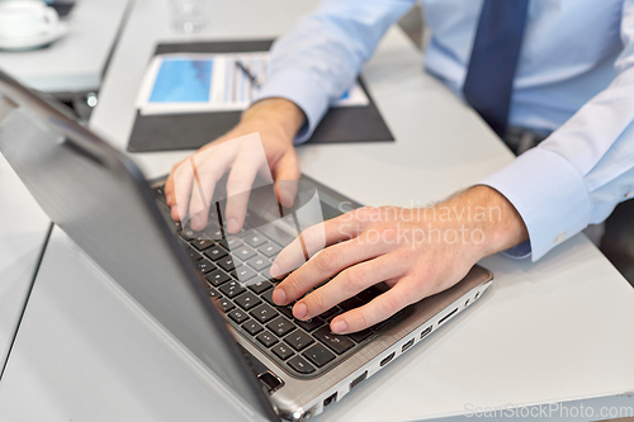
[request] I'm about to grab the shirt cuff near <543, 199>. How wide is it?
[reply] 2.6 inches.
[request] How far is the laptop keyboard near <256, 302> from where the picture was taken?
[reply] 21.3 inches.
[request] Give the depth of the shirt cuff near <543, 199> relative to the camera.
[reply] 25.2 inches.
